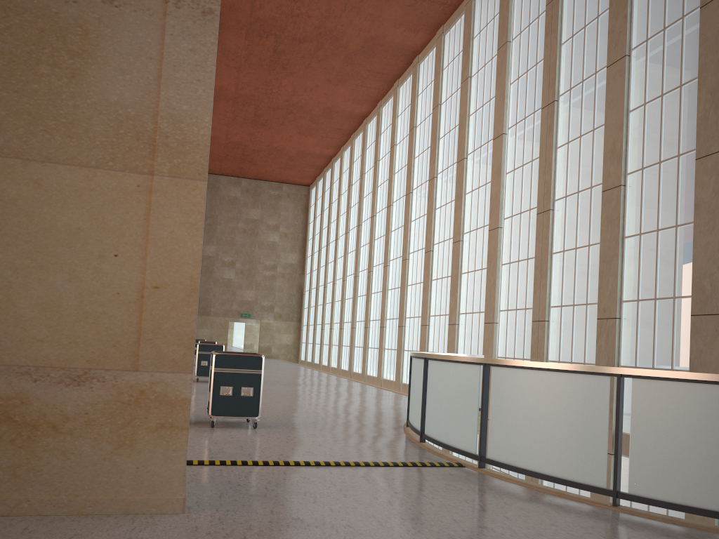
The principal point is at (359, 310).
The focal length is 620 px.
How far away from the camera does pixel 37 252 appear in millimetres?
6249

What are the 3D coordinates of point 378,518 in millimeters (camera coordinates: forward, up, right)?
(6706, -2254, 208)

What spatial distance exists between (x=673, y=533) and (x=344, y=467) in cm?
450

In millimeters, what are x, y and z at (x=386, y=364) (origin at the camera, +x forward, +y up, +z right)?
(34740, -3042, 1511)

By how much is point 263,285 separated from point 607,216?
153 ft

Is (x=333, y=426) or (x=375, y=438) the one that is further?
(x=333, y=426)

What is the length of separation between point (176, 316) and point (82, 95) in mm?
2478

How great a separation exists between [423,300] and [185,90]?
2343cm

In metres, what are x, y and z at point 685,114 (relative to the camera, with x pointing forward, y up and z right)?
(14.50, 4.56, 7.61)

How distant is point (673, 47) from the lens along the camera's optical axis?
15027 millimetres

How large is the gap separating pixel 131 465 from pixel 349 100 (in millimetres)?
36397

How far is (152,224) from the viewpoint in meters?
6.52

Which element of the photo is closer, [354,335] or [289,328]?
[354,335]

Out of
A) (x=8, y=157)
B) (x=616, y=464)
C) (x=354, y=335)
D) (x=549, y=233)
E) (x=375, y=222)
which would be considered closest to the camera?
(x=8, y=157)

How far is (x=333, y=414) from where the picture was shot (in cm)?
1627

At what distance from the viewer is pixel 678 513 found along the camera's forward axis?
13853 mm

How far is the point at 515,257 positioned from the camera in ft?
71.3

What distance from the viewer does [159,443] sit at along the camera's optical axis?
6461mm

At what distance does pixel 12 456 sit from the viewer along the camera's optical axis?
609 centimetres

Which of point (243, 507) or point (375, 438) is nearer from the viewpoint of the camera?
point (243, 507)

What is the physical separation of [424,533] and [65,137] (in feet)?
17.9

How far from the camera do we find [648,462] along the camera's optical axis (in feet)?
25.0

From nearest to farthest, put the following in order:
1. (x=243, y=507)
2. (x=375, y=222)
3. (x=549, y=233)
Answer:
(x=243, y=507) → (x=549, y=233) → (x=375, y=222)
